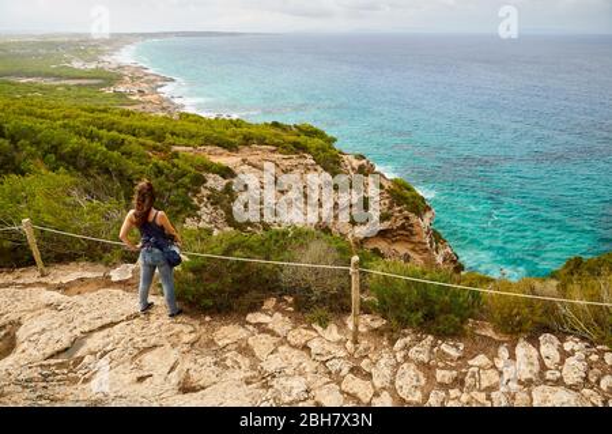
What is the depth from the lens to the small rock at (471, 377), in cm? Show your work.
Edges: (472, 367), (472, 391)
Actual span across the line of sight ≈ 28.4 cm
Span in pixels = 391 − 367 = 24 px
Focal length ≈ 450 px
Distance = focal length × actual span / span in pixels = 450 × 28.4 / 24 = 532.5 cm
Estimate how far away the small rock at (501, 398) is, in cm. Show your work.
Edges: (491, 398), (508, 398)
Actual span across the line of sight ≈ 19.8 cm
Span in pixels = 508 − 491 = 17 px
Distance = focal length × actual span / span in pixels = 450 × 19.8 / 17 = 524.1 cm
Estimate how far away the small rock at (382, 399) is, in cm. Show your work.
Edges: (371, 400), (393, 400)
Actual span across the line of sight ≈ 26.0 cm
Span in pixels = 393 − 371 = 22 px
Distance = focal length × actual span / span in pixels = 450 × 26.0 / 22 = 531.8 cm
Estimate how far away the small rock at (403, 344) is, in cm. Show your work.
Edges: (392, 347), (411, 340)
Actual span across the line of sight ≈ 27.2 cm
Span in pixels = √((411 − 392)² + (347 − 340)²) = 20 px
Distance = focal length × actual span / span in pixels = 450 × 27.2 / 20 = 612.0 cm
